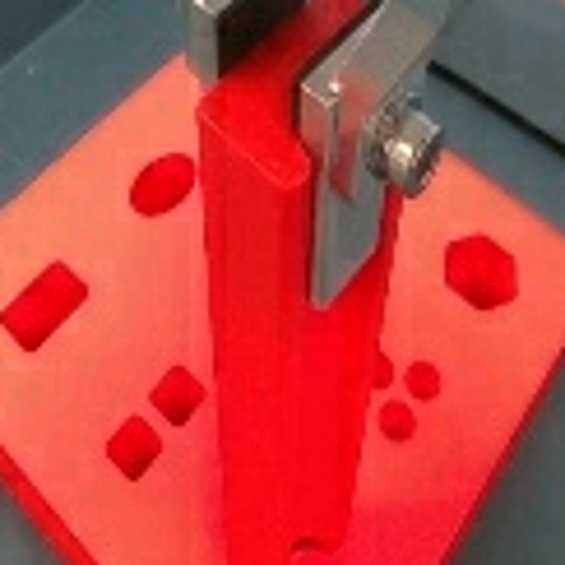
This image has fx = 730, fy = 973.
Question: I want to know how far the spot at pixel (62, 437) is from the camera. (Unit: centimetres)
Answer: 27.9 centimetres from the camera.

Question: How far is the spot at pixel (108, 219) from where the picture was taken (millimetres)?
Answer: Estimated at 338 millimetres.

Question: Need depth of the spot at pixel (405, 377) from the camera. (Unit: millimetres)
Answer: Estimated at 303 millimetres.

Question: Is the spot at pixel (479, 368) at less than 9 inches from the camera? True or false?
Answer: False

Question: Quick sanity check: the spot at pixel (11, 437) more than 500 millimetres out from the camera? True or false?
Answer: False

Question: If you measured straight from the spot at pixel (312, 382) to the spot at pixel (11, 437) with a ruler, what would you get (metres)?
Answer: Roughly 0.161 metres in a straight line.

